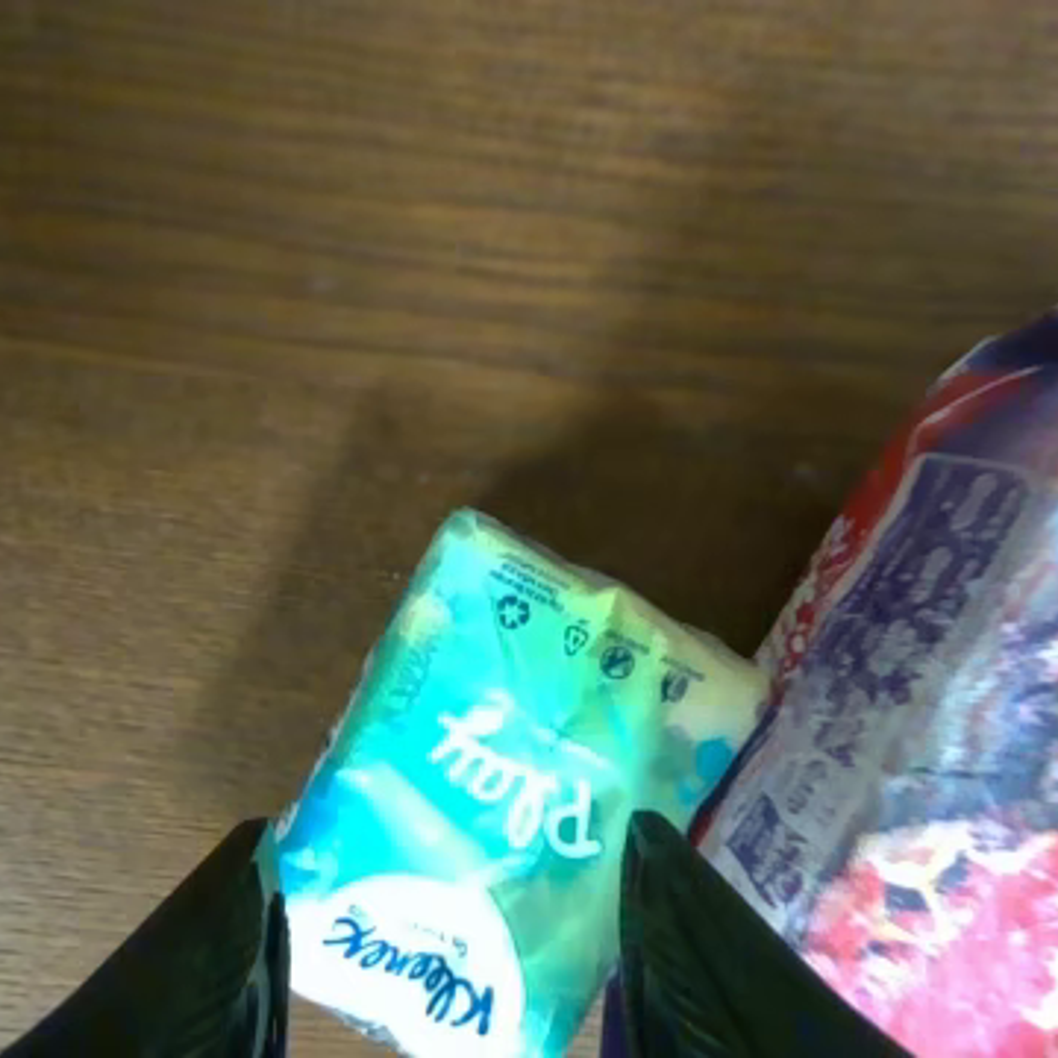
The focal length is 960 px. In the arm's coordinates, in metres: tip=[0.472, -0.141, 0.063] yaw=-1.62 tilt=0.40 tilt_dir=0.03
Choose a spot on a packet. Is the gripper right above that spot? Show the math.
Packet: pixel (551, 715)
Where the gripper would land: (459, 767)
Error right in the picture ≈ 0.013 m
Error up in the picture ≈ 0.008 m
Picture right, in the arm's axes = (cos(yaw), sin(yaw)) = (cos(-1.62), sin(-1.62)) = (-0.049, -0.999)
Picture up, in the arm's axes = (-sin(yaw), cos(yaw)) = (0.999, -0.049)
Move = error right · picture right + error up · picture up = 0.013 · (-0.049, -0.999) + 0.008 · (0.999, -0.049) = (0.007, -0.013) m
New position = tip + move = (0.472, -0.141) + (0.007, -0.013) = (0.479, -0.154) m
Length of the move = √(0.007² + (-0.013)²) = 0.015 m
Lined up (within 0.02 m)? 0.015 < 0.02, so yes
